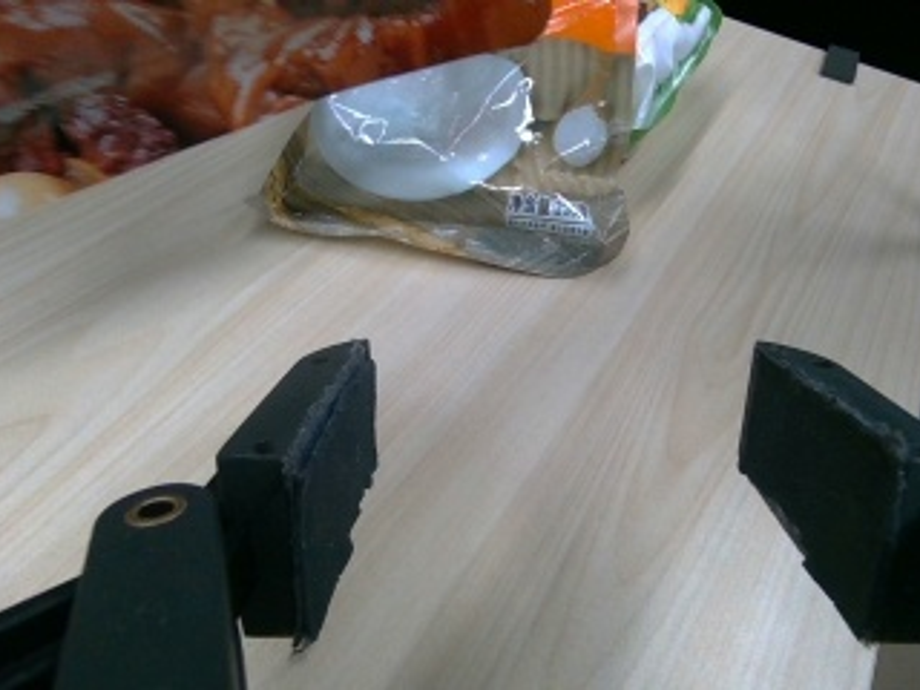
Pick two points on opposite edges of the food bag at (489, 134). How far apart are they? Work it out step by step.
Real span ≈ 13.3 cm
Edge pixels: (296, 129), (626, 139)
Span in pixels = √((626 − 296)² + (139 − 129)²) = 330 px
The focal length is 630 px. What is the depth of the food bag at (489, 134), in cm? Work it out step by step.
Depth = focal length × real span ÷ span in pixels = 630 × 13.3 ÷ 330 = 25.4 cm
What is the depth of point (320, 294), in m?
0.231
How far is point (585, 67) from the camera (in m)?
0.263
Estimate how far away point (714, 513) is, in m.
0.191
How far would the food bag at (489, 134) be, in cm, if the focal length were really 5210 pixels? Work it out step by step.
Depth = focal length × real span ÷ span in pixels = 5210 × 13.3 ÷ 330 = 210.0 cm
